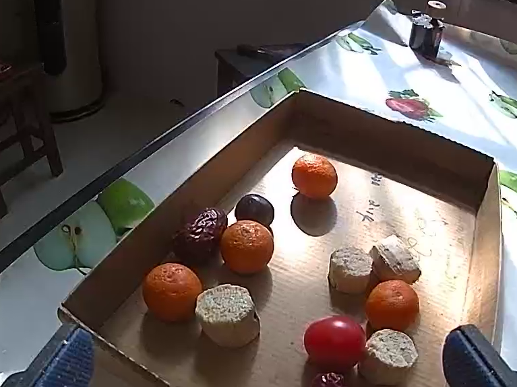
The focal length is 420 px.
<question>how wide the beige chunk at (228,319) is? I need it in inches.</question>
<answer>1.2</answer>
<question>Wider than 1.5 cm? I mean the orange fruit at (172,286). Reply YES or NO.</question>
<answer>YES.</answer>
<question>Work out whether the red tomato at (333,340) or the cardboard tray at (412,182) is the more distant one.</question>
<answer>cardboard tray</answer>
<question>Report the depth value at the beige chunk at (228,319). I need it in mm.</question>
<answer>207</answer>
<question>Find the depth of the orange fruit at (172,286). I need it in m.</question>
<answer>0.218</answer>
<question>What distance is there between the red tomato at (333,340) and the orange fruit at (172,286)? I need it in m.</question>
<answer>0.090</answer>
